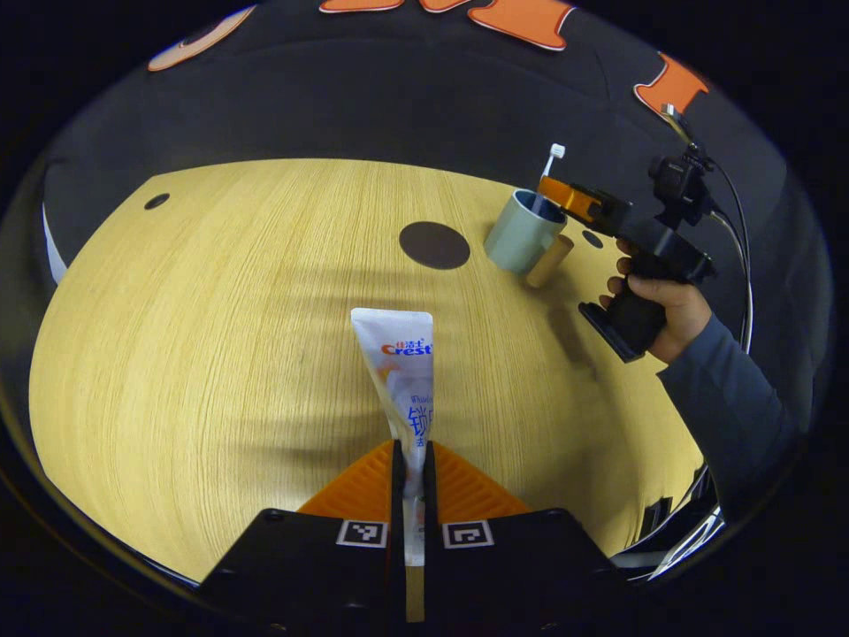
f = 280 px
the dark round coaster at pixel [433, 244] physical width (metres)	0.086
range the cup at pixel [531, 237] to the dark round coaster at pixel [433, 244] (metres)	0.113
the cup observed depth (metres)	0.269
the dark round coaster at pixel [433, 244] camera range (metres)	0.318
